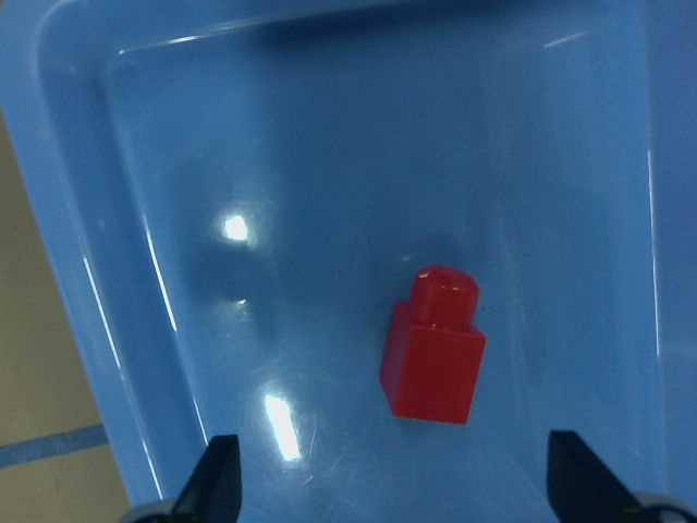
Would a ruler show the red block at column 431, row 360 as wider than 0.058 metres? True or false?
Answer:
False.
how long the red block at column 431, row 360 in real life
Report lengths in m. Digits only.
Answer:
0.060
